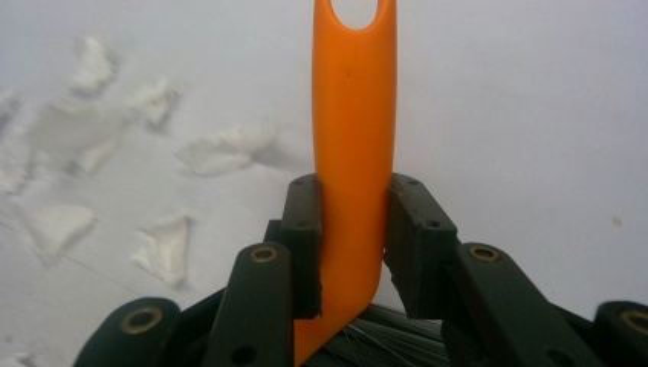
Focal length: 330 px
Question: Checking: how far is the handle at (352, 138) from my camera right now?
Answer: 0.089 m

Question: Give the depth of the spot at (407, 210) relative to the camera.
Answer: 0.083 m

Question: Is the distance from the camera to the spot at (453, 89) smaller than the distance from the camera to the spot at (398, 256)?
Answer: no

